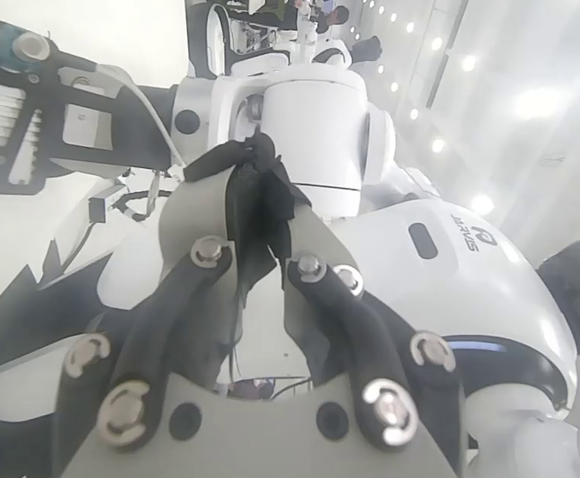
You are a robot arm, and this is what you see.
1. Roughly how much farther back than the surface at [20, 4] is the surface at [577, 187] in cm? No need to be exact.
around 418 cm
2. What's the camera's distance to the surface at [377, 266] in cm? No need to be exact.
around 48 cm
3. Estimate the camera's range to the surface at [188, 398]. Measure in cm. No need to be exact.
around 7 cm
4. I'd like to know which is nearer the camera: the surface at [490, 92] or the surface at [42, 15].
the surface at [42, 15]
